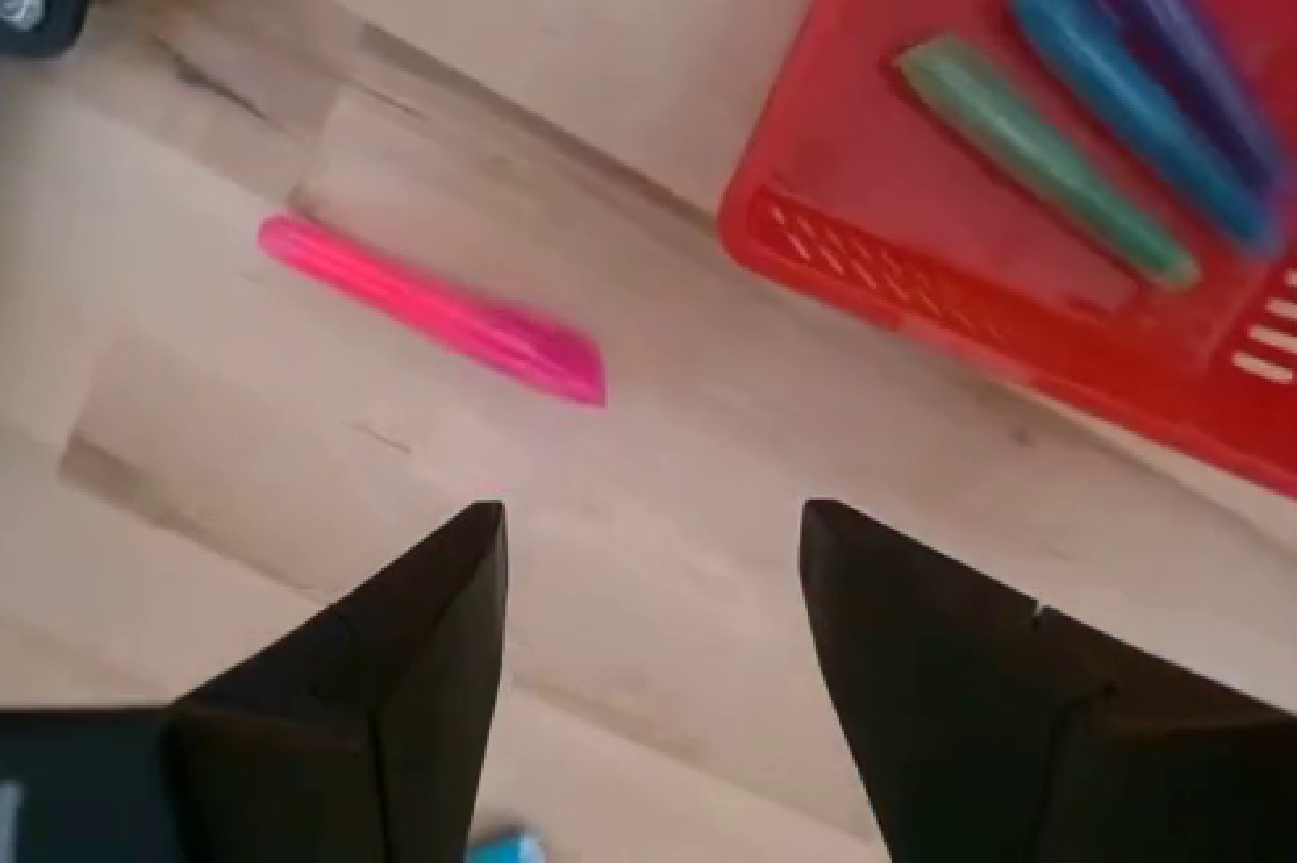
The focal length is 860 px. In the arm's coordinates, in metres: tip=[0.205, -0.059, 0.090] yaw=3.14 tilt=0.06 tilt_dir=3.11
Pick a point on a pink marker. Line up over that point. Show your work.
Pink marker: pixel (485, 327)
Going straight down, the gripper lands at: (600, 326)
Gap right in the picture: about -0.028 m
Gap up in the picture: about 0.002 m
Picture right, in the arm's axes = (cos(yaw), sin(yaw)) = (cos(3.14), sin(3.14)) = (-1.000, 0.002)
Picture up, in the arm's axes = (-sin(yaw), cos(yaw)) = (-0.002, -1.000)
Move = gap right * picture right + gap up * picture up = -0.028 * (-1.000, 0.002) + 0.002 * (-0.002, -1.000) = (0.028, -0.002) m
New position = tip + move = (0.205, -0.059) + (0.028, -0.002) = (0.233, -0.061) m
Distance to move = sqrt(0.028^2 + (-0.002)^2) = 0.028 m
Lined up before the move (within 0.02 m)? 0.028 >= 0.02, so no
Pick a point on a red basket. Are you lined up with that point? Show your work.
Red basket: pixel (1256, 367)
Going straight down, the gripper lands at: (600, 326)
Gap right in the picture: about 0.154 m
Gap up in the picture: about -0.006 m
Picture right, in the arm's axes = (cos(yaw), sin(yaw)) = (cos(3.14), sin(3.14)) = (-1.000, 0.002)
Picture up, in the arm's axes = (-sin(yaw), cos(yaw)) = (-0.002, -1.000)
Move = gap right * picture right + gap up * picture up = 0.154 * (-1.000, 0.002) + (-0.006) * (-0.002, -1.000) = (-0.154, 0.006) m
New position = tip + move = (0.205, -0.059) + (-0.154, 0.006) = (0.051, -0.053) m
Distance to move = sqrt((-0.154)^2 + 0.006^2) = 0.154 m
Lined up (within 0.02 m)? 0.154 >= 0.02, so no
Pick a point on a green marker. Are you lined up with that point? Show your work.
Green marker: pixel (958, 82)
Going straight down, the gripper lands at: (600, 326)
Gap right in the picture: about 0.079 m
Gap up in the picture: about 0.057 m
Picture right, in the arm's axes = (cos(yaw), sin(yaw)) = (cos(3.14), sin(3.14)) = (-1.000, 0.002)
Picture up, in the arm's axes = (-sin(yaw), cos(yaw)) = (-0.002, -1.000)
Move = gap right * picture right + gap up * picture up = 0.079 * (-1.000, 0.002) + 0.057 * (-0.002, -1.000) = (-0.079, -0.057) m
New position = tip + move = (0.205, -0.059) + (-0.079, -0.057) = (0.126, -0.116) m
Distance to move = sqrt((-0.079)^2 + (-0.057)^2) = 0.097 m
Lined up (within 0.02 m)? 0.097 >= 0.02, so no
